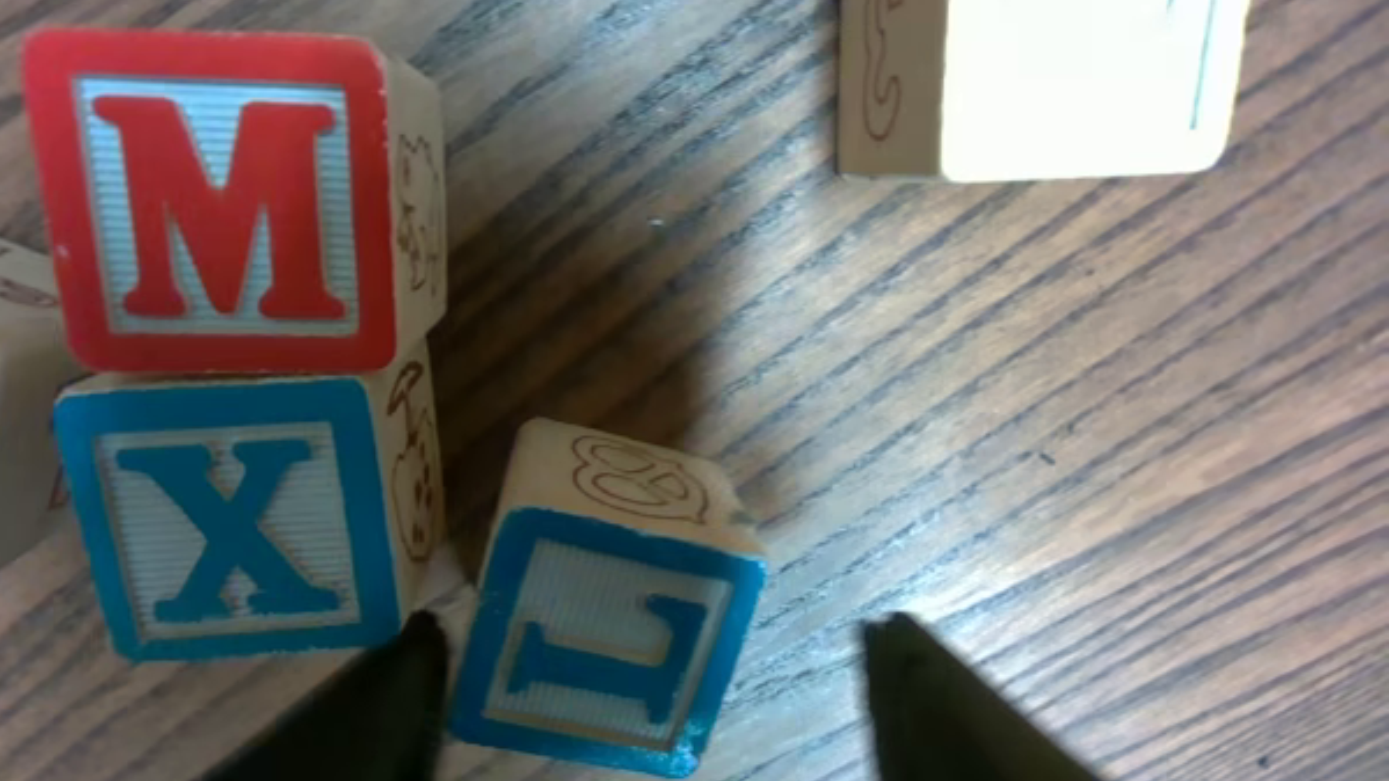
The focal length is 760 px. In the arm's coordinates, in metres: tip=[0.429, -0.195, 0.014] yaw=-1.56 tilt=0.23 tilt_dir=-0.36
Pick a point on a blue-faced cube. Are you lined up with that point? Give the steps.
Blue-faced cube: pixel (624, 573)
Where the gripper would land: (642, 652)
Error right in the picture ~ -0.003 m
Error up in the picture ~ 0.018 m
Picture right, in the arm's axes = (cos(yaw), sin(yaw)) = (cos(-1.56), sin(-1.56)) = (0.011, -1.000)
Picture up, in the arm's axes = (-sin(yaw), cos(yaw)) = (1.000, 0.011)
Move = error right * picture right + error up * picture up = -0.003 * (0.011, -1.000) + 0.018 * (1.000, 0.011) = (0.018, 0.003) m
Goal = tip + move = (0.429, -0.195) + (0.018, 0.003) = (0.447, -0.192) m
Distance to move = sqrt(0.018**2 + 0.003**2) = 0.018 m
Lined up (within 0.02 m)? 0.018 < 0.02, so yes
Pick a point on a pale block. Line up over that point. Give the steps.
Pale block: pixel (1046, 73)
Where the gripper would land: (642, 652)
Error right in the picture ~ 0.037 m
Error up in the picture ~ 0.068 m
Picture right, in the arm's axes = (cos(yaw), sin(yaw)) = (cos(-1.56), sin(-1.56)) = (0.011, -1.000)
Picture up, in the arm's axes = (-sin(yaw), cos(yaw)) = (1.000, 0.011)
Move = error right * picture right + error up * picture up = 0.037 * (0.011, -1.000) + 0.068 * (1.000, 0.011) = (0.068, -0.036) m
Goal = tip + move = (0.429, -0.195) + (0.068, -0.036) = (0.497, -0.231) m
Distance to move = sqrt(0.068**2 + (-0.036)**2) = 0.077 m
Lined up before the move (within 0.02 m)? 0.077 >= 0.02, so no
